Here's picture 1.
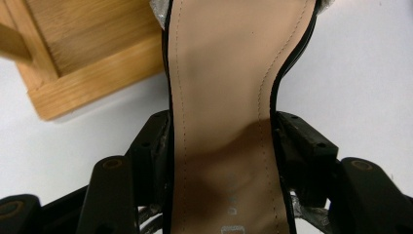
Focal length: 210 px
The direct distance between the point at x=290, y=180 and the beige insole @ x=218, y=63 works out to 6 centimeters.
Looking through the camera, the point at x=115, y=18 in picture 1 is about 13 centimeters away.
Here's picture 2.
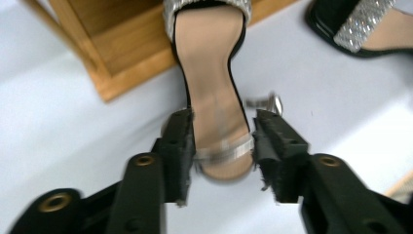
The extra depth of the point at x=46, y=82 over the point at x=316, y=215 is 17 centimeters.
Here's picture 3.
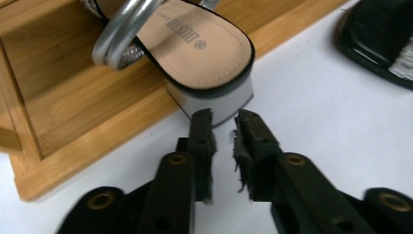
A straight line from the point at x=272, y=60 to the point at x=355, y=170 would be 11 centimeters long.
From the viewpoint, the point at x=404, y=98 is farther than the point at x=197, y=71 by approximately 5 centimeters.
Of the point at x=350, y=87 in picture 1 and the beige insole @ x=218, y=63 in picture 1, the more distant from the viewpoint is the point at x=350, y=87 in picture 1.
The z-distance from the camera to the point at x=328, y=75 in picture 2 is 26 centimeters.
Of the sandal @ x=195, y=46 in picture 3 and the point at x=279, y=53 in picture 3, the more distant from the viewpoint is the point at x=279, y=53 in picture 3.
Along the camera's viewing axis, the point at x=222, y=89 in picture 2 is 21 centimeters out.
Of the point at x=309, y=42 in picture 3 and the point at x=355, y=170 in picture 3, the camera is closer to the point at x=355, y=170 in picture 3.
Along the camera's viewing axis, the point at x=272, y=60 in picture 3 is 18 centimeters out.
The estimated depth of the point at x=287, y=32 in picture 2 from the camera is 27 centimeters.
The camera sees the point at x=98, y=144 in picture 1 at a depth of 14 centimeters.
